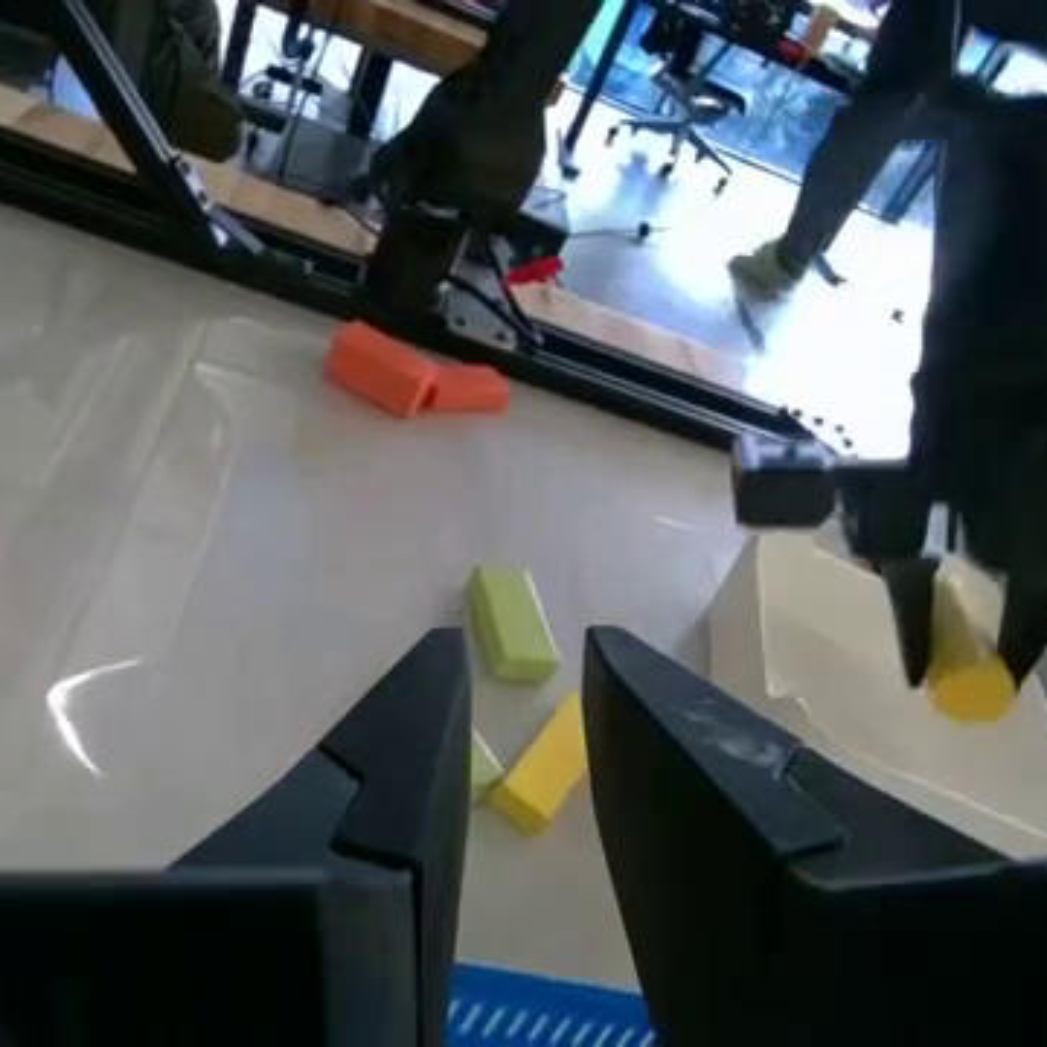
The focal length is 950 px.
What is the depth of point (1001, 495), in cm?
29.0
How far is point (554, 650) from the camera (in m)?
0.44
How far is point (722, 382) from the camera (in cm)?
74.7
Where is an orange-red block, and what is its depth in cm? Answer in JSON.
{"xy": [382, 367], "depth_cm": 56.7}
